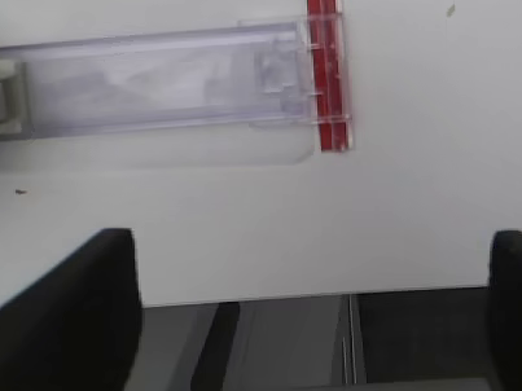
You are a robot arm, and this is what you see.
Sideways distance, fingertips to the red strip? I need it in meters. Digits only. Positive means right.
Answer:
0.006
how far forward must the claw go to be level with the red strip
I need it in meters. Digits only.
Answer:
0.113
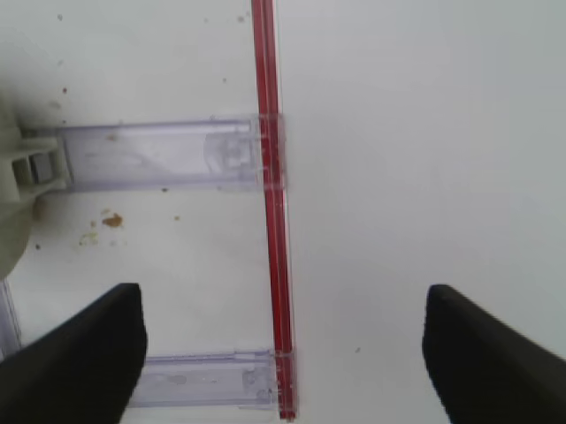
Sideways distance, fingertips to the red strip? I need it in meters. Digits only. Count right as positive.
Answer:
-0.009
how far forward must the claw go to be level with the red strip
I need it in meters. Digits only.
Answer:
0.127
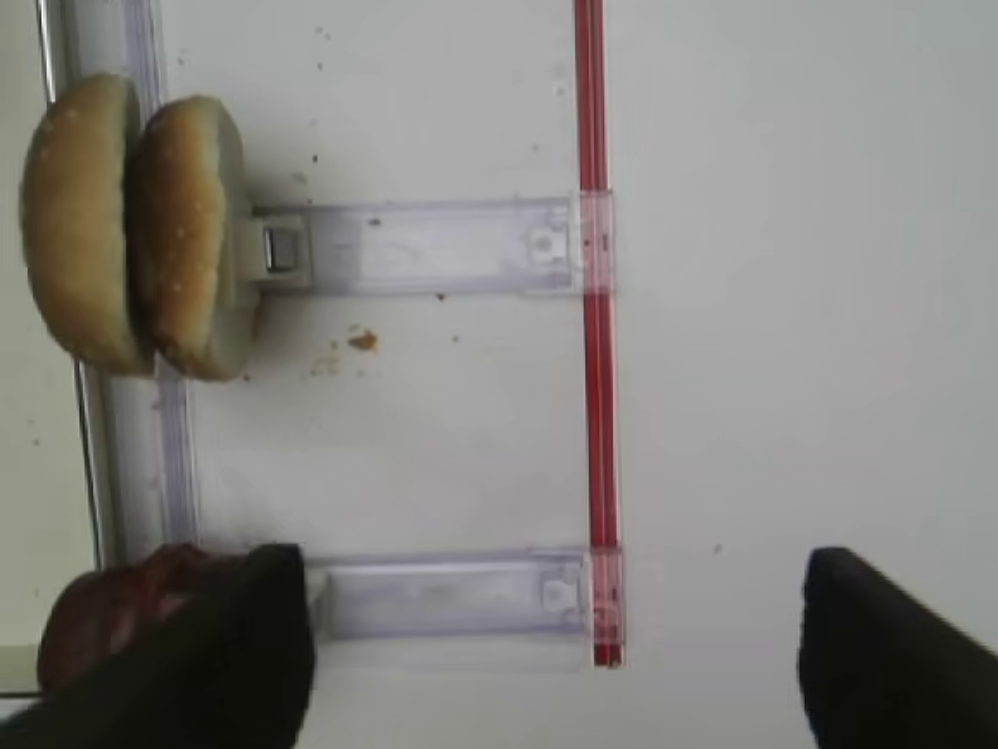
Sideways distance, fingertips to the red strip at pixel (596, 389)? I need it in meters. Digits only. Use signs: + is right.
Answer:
0.016
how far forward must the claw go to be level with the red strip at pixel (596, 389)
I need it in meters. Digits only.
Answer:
0.200
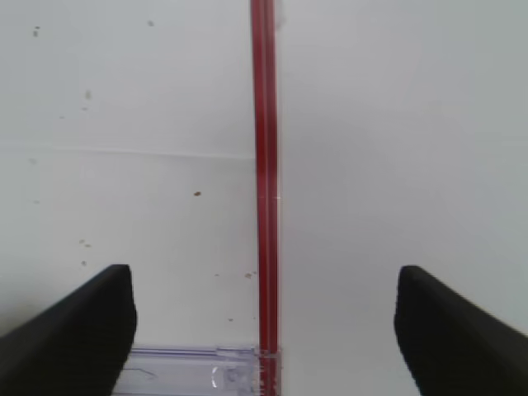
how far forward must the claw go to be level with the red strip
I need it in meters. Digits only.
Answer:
0.093
